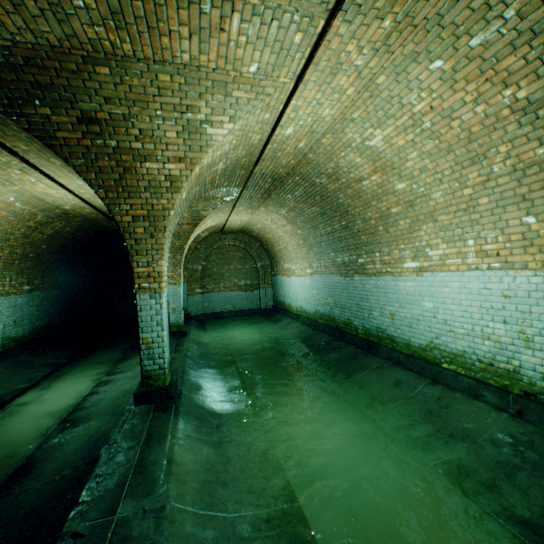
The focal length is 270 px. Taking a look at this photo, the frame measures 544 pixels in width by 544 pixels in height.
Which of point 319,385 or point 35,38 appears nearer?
point 35,38

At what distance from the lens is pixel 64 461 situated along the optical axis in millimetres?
3602

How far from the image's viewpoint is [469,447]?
3402 mm

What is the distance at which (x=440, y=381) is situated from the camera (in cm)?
465

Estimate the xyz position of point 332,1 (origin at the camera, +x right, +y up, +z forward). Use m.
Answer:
(0.53, 2.36, 2.38)

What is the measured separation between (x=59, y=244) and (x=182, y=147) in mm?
9423

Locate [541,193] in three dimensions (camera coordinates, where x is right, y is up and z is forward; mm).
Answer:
(3110, 906, 3135)

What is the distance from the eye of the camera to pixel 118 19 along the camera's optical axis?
7.97ft

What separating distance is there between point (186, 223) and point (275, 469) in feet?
24.2

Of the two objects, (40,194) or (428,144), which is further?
(40,194)

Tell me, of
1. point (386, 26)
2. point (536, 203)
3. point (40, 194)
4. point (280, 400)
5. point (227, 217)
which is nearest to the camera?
point (386, 26)

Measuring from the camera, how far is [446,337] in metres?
4.61

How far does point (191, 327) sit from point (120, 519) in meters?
9.11

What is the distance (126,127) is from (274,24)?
222 cm

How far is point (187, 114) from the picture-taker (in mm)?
3570

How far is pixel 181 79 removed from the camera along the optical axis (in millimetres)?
3156

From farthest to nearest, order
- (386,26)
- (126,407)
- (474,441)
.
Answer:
1. (126,407)
2. (474,441)
3. (386,26)

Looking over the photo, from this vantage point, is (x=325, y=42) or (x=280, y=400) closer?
(x=325, y=42)

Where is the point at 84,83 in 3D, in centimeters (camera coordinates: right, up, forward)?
(-211, 212, 306)

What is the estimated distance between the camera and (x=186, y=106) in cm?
348

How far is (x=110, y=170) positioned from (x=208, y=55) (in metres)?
2.12

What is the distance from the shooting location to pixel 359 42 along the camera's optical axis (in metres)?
2.70

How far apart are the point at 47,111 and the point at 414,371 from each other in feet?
22.6
